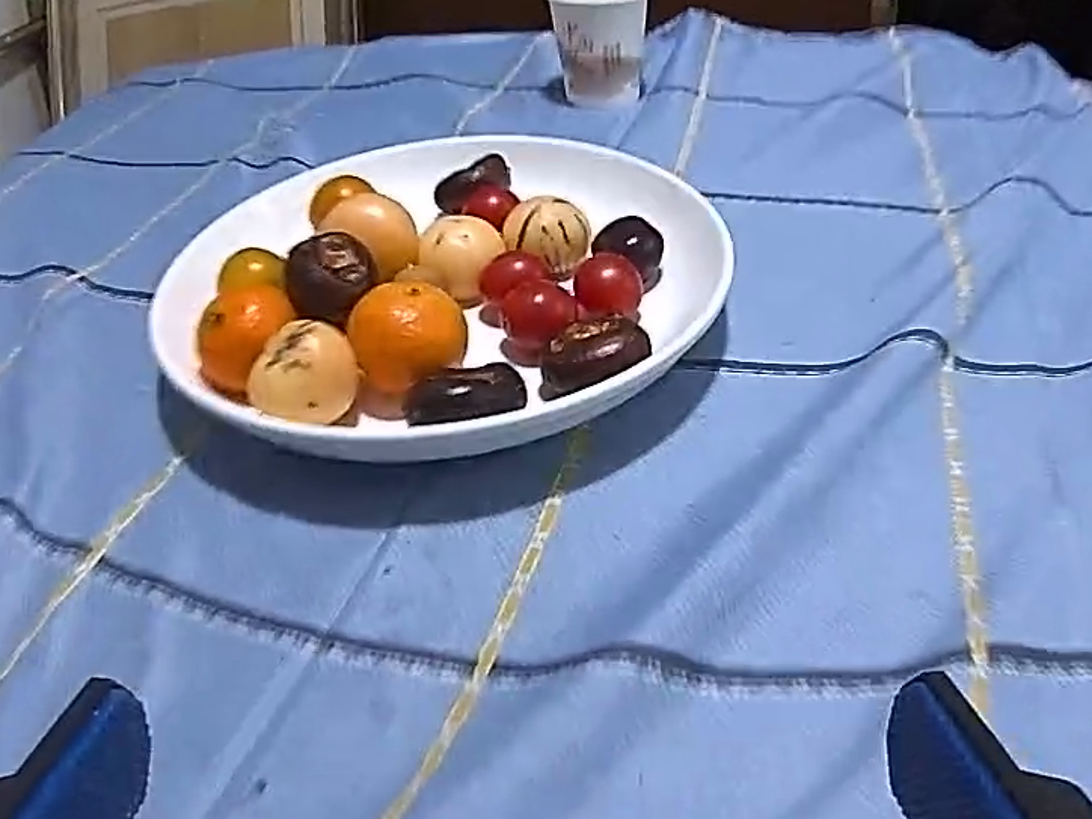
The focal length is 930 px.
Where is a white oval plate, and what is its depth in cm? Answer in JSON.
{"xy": [604, 183], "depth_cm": 46.8}
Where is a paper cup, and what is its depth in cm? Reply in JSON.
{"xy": [595, 12], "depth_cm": 58.1}
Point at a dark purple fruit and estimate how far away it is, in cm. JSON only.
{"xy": [328, 272], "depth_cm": 36.5}
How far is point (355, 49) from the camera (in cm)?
78.1
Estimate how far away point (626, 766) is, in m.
0.241
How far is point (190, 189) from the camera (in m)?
0.580
